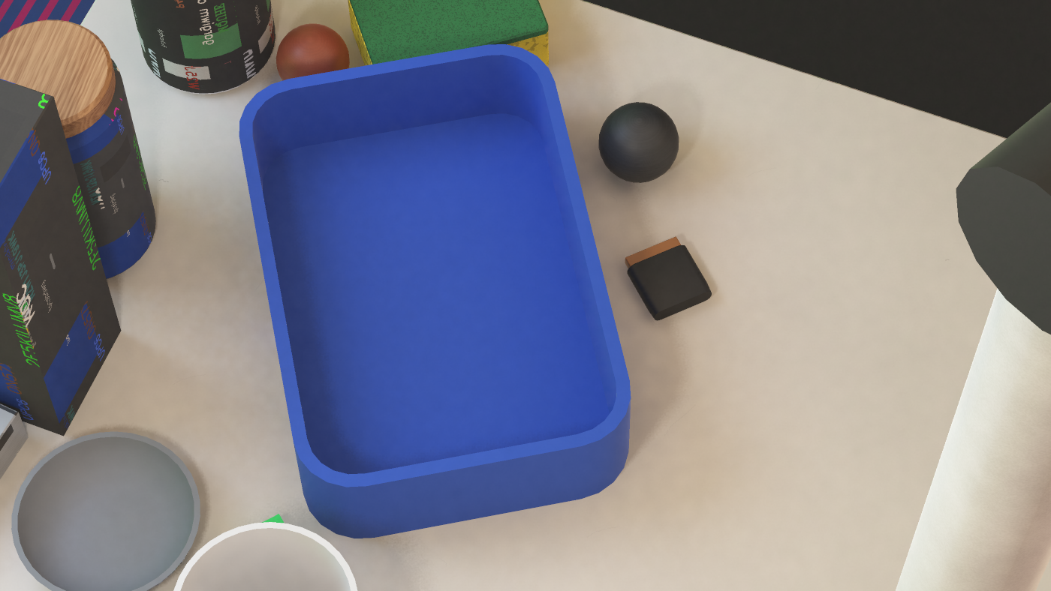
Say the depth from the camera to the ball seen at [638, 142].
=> Approx. 1.44 metres
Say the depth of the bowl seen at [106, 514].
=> Approx. 1.38 metres
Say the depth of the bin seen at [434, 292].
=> Approx. 1.44 metres
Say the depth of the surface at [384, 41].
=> Approx. 1.48 metres
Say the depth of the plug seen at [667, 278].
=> Approx. 1.43 metres
